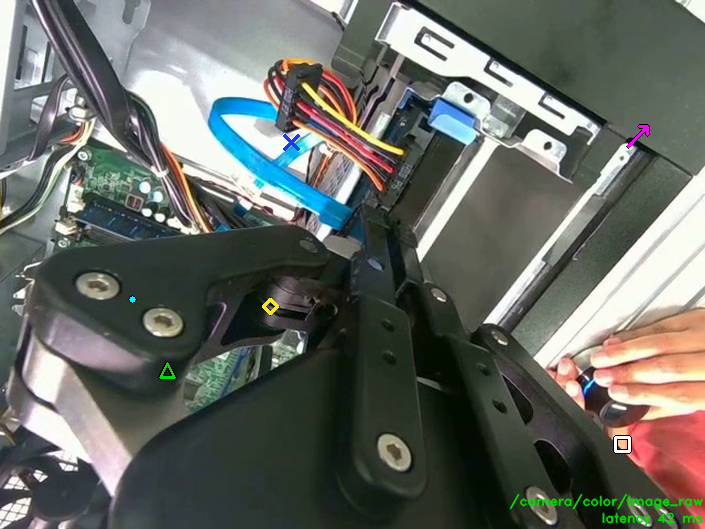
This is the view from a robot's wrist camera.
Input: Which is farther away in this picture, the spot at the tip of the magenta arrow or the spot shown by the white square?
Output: The spot shown by the white square, by depth.
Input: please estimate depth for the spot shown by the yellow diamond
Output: Maybe 109 millimeters.
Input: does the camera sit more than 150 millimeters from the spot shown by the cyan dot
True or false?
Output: False
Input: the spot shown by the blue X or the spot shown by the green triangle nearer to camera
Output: Pretty sure it's the spot shown by the green triangle.
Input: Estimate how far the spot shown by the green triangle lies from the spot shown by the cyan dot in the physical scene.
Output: I get 13 millimeters.
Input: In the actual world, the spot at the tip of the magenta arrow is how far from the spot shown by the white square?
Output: That's roughly 419 millimeters.
